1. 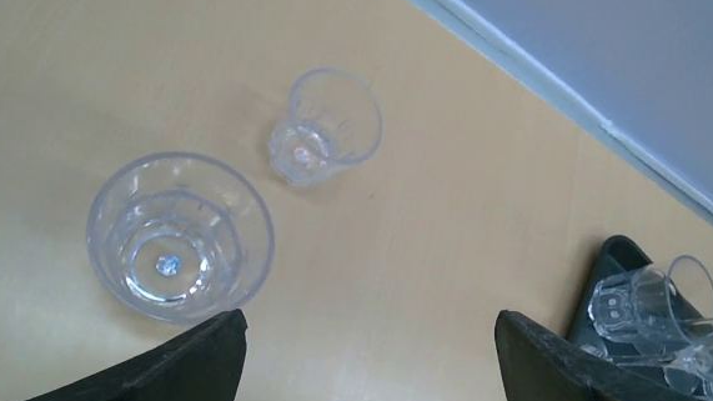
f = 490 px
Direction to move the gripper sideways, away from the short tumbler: right.
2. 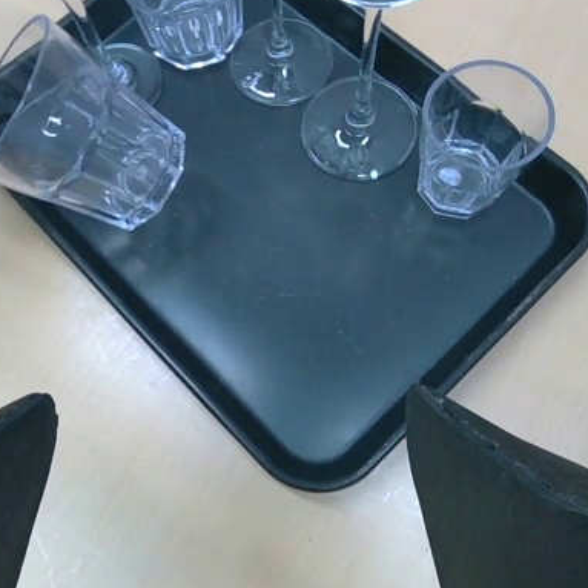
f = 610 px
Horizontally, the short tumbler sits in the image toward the right.
